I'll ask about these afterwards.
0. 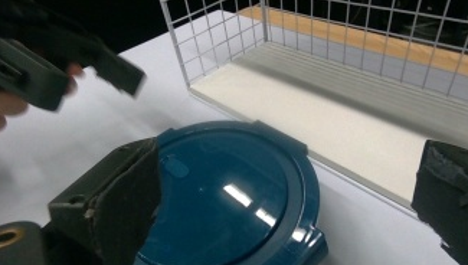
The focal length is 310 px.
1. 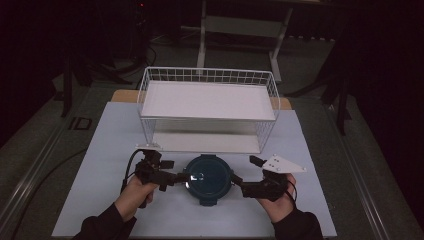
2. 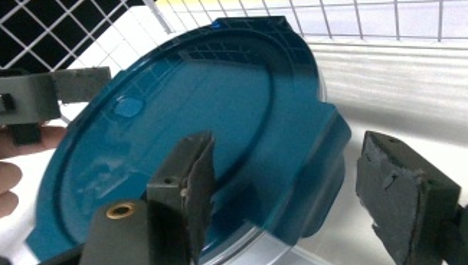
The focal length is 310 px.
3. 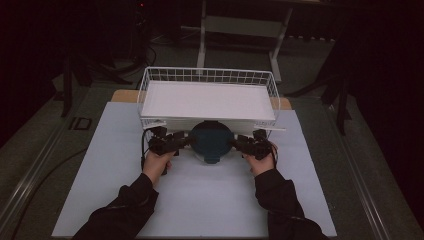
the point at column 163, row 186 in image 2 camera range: 0.069 m
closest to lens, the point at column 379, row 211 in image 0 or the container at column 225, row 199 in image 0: the container at column 225, row 199 in image 0
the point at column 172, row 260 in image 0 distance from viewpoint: 0.169 m
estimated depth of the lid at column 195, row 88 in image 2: 0.175 m
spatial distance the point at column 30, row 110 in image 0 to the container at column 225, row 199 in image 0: 0.381 m
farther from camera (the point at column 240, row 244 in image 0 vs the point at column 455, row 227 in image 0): the point at column 240, row 244 in image 0
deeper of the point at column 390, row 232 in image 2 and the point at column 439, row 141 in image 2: the point at column 439, row 141 in image 2
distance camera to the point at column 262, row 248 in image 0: 0.165 m
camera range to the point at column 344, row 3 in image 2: 0.273 m
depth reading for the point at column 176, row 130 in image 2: 0.161 m
